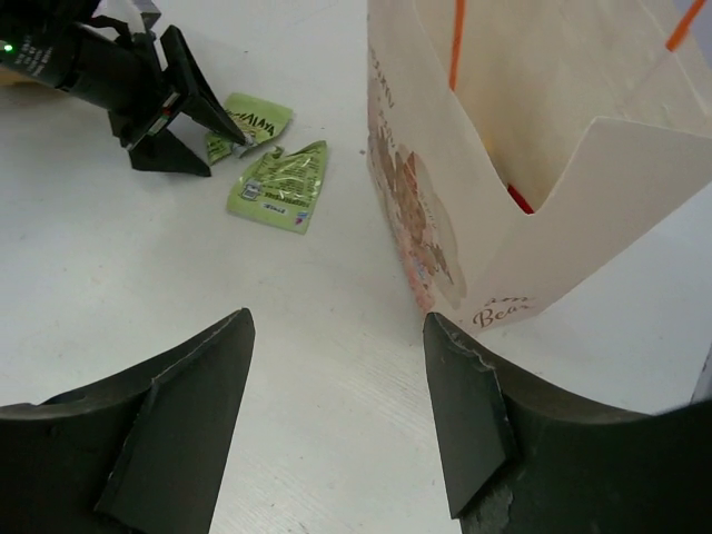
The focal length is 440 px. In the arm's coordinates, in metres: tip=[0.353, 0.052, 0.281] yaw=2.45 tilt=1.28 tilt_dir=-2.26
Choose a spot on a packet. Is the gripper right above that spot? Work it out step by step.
Packet: pixel (278, 189)
Spot straight below the gripper: (355, 402)
Offset right in the picture ≈ -0.084 m
Offset up in the picture ≈ 0.217 m
Picture right, in the arm's axes = (cos(yaw), sin(yaw)) = (cos(2.45), sin(2.45)) = (-0.770, 0.638)
Picture up, in the arm's axes = (-sin(yaw), cos(yaw)) = (-0.638, -0.770)
Move = offset right · picture right + offset up · picture up = -0.084 · (-0.770, 0.638) + 0.217 · (-0.638, -0.770) = (-0.074, -0.221) m
Goal = tip + move = (0.353, 0.052) + (-0.074, -0.221) = (0.279, -0.169) m
Distance to move = √((-0.074)² + (-0.221)²) = 0.233 m
Lined up (within 0.02 m)? 0.233 ≥ 0.02, so no
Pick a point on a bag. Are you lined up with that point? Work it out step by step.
Bag: pixel (572, 111)
Spot straight below the gripper: (355, 402)
Offset right in the picture ≈ 0.140 m
Offset up in the picture ≈ 0.156 m
Picture right, in the arm's axes = (cos(yaw), sin(yaw)) = (cos(2.45), sin(2.45)) = (-0.770, 0.638)
Picture up, in the arm's axes = (-sin(yaw), cos(yaw)) = (-0.638, -0.770)
Move = offset right · picture right + offset up · picture up = 0.140 · (-0.770, 0.638) + 0.156 · (-0.638, -0.770) = (-0.207, -0.031) m
Goal = tip + move = (0.353, 0.052) + (-0.207, -0.031) = (0.146, 0.021) m
Distance to move = √((-0.207)² + (-0.031)²) = 0.209 m
Lined up (within 0.02 m)? 0.209 ≥ 0.02, so no
